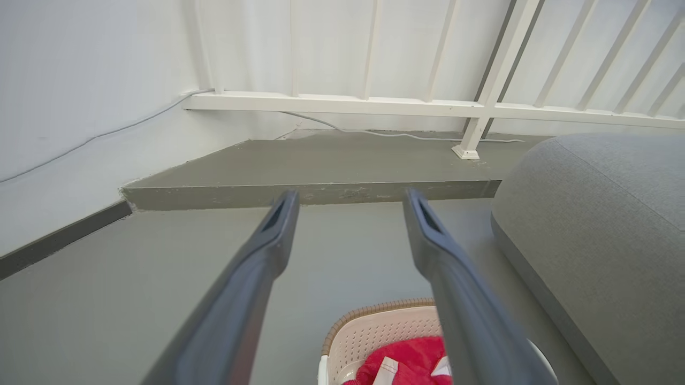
distance from camera to the white railing at (342,101):
69.7 centimeters.
nearer to lens (the spot at (363,97) / the spot at (81,364)):
The spot at (81,364).
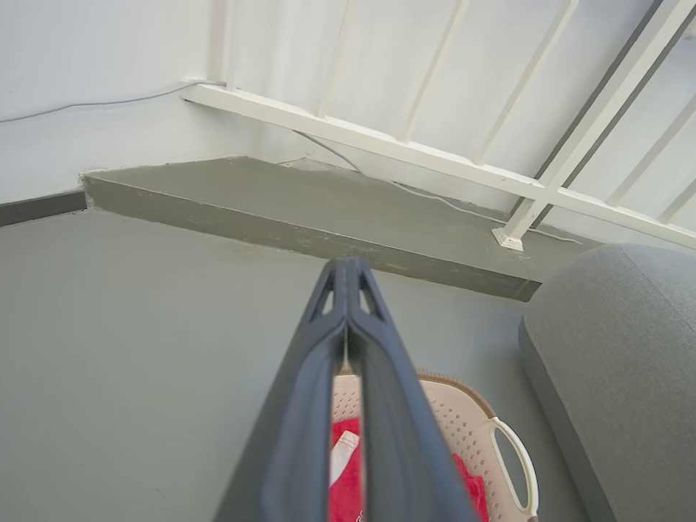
distance from camera to the spot at (648,285):
50.8 centimeters.
nearer to lens (the spot at (57,304) / the spot at (341,462)):
The spot at (341,462).
